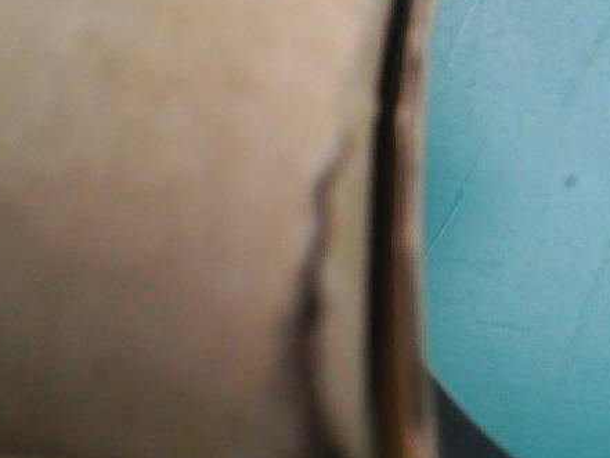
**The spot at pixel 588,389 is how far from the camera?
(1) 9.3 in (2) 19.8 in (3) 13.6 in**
(1) 9.3 in

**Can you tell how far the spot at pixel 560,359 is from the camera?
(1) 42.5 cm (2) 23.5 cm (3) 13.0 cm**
(2) 23.5 cm

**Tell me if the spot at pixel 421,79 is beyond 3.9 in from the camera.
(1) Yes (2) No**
(1) Yes

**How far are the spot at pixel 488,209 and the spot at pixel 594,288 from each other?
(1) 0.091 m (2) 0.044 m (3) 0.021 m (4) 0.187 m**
(2) 0.044 m

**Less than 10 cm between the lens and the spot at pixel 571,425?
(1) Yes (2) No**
(2) No

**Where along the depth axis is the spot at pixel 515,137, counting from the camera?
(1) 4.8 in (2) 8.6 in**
(2) 8.6 in

